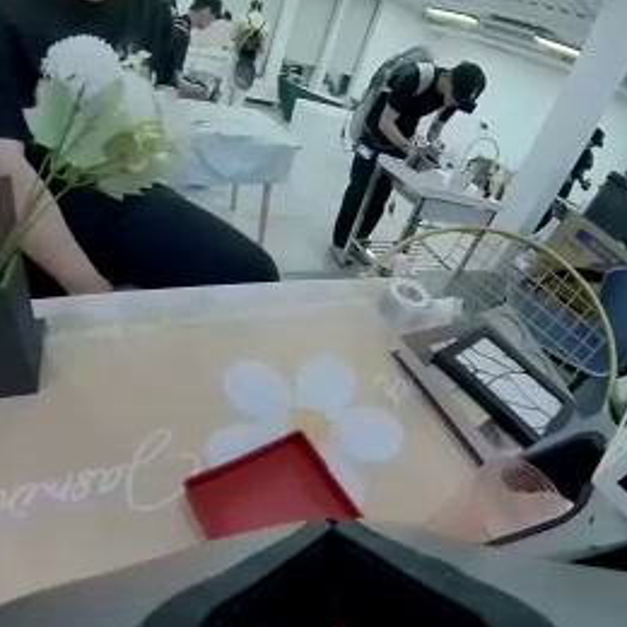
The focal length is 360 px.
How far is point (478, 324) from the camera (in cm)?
44.9
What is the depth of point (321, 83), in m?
5.030
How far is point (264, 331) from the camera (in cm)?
38.3
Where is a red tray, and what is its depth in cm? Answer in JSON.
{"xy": [280, 483], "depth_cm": 26.5}
